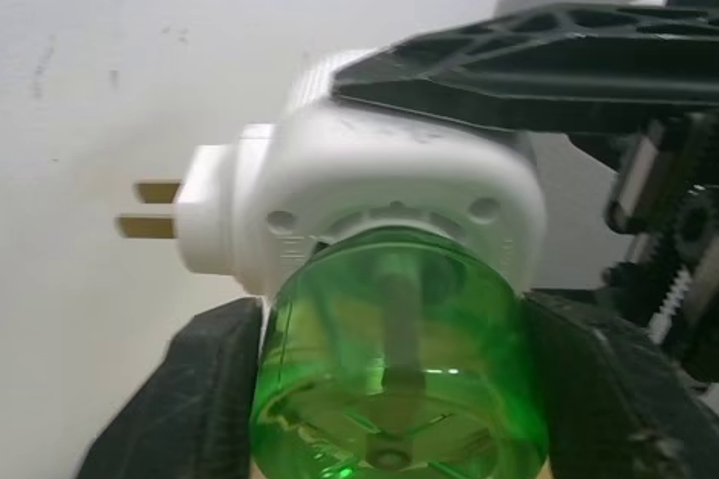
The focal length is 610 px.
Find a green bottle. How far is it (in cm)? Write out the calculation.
Pixel: (396, 407)
Opposite edges: (259, 374), (533, 374)
Apparent size = 533 - 259 = 274 px
True size ≈ 3.9 cm
Depth = focal length * true size / apparent size = 610 * 3.9 / 274 = 8.7 cm
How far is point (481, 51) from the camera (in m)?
0.106
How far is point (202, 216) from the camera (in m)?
0.113
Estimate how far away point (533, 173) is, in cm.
10.3
